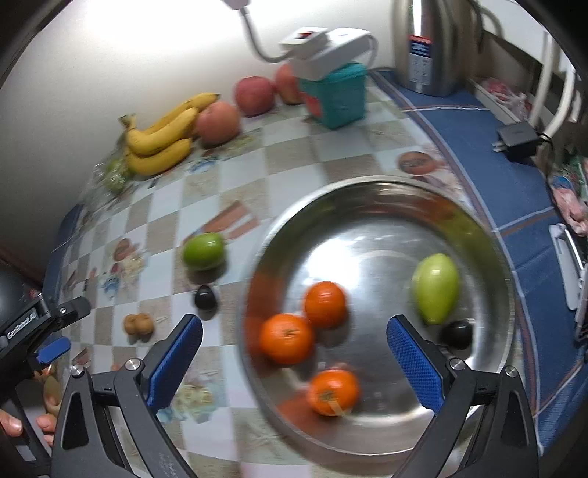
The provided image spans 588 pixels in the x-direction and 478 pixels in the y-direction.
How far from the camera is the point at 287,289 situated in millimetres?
198

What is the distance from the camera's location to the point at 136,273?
0.261 metres

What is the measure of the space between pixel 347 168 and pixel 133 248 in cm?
32.2

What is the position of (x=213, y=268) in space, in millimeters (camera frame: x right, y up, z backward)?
(-85, -16, -231)

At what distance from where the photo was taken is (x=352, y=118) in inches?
10.48

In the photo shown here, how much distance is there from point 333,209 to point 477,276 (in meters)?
0.151

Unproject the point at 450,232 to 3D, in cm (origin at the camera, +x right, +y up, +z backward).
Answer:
(14.5, 1.9, -17.0)

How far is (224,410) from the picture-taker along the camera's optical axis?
0.166m

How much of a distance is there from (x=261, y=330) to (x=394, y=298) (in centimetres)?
11.4

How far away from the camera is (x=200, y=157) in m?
0.321

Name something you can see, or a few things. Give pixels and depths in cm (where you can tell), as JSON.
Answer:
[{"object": "teal box", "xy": [336, 96], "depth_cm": 22.5}, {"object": "white power strip", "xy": [323, 44]}, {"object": "charger", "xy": [518, 138]}, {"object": "pale green fruit", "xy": [436, 287], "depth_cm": 13.7}, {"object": "steel kettle", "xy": [437, 44]}, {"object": "steel bowl", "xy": [368, 199], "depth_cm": 19.6}]

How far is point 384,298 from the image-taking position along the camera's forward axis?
17.6 centimetres

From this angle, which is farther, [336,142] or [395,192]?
[336,142]

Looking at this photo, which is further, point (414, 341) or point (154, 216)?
point (154, 216)

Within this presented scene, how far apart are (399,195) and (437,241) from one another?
0.185 feet

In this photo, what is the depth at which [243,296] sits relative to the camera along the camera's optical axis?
0.569 feet

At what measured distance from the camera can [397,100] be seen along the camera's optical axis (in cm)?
27.8
